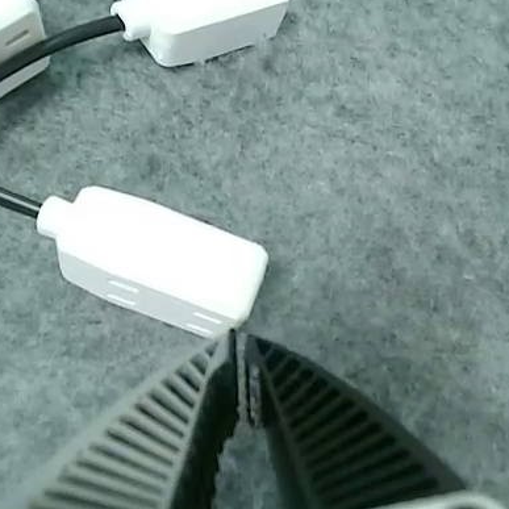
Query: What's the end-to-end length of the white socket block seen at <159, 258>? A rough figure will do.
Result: I'd say 6 centimeters.
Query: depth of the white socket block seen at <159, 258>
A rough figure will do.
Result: 14 centimeters or so.
